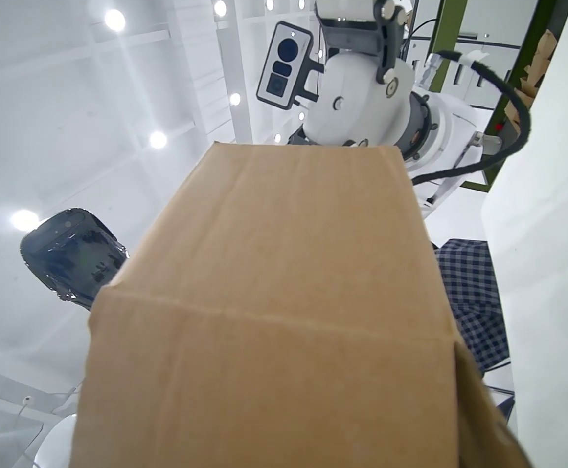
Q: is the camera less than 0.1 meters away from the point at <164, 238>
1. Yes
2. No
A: 1
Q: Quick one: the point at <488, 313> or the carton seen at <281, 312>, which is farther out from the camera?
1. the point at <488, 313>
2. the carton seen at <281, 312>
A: 1
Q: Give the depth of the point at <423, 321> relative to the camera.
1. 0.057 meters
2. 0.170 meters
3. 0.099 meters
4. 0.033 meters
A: 1
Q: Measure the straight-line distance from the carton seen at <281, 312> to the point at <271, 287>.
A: 0.007 meters
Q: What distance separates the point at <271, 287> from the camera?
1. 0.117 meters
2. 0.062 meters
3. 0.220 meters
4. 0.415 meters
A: 2
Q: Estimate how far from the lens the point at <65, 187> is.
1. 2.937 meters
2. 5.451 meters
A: 1
